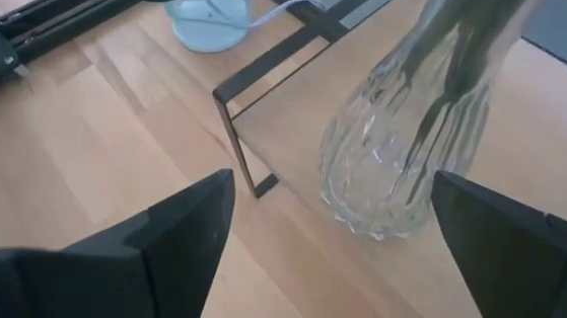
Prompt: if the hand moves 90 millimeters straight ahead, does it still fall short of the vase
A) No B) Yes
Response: A)

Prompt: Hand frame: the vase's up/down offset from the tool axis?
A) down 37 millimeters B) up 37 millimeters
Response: A)

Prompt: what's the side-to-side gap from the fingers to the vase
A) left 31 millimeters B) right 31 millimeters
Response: B)

